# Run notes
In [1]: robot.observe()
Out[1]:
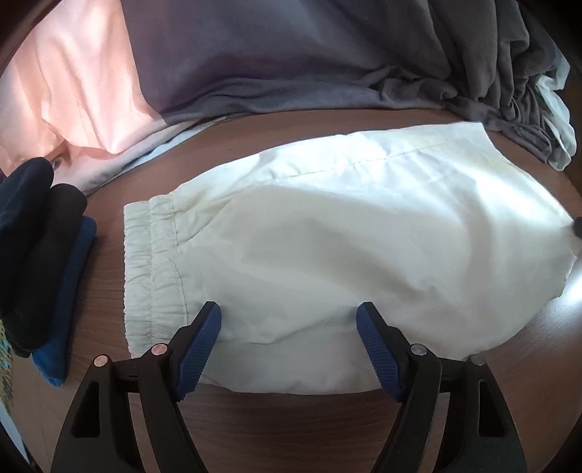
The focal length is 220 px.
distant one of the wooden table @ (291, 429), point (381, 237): point (381, 237)
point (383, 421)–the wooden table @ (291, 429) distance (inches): 1.9
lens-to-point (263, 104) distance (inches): 11.7
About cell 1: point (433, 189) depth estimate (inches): 5.9
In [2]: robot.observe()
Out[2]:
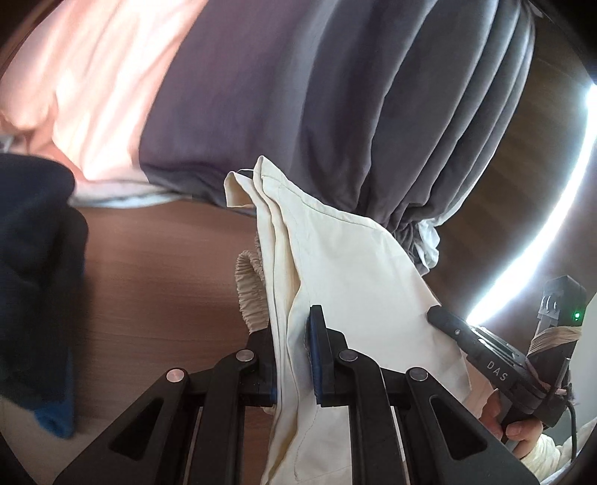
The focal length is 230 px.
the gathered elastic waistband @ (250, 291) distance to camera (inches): 7.2
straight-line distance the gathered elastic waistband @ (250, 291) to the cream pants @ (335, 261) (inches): 2.9
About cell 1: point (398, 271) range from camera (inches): 4.8
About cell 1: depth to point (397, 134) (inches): 7.3
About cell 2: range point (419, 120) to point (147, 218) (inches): 21.6
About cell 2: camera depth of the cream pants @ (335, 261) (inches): 6.3
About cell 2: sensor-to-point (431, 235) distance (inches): 24.1
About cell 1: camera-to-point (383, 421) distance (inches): 3.3
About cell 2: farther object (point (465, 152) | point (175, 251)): point (465, 152)
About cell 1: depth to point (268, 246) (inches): 5.6
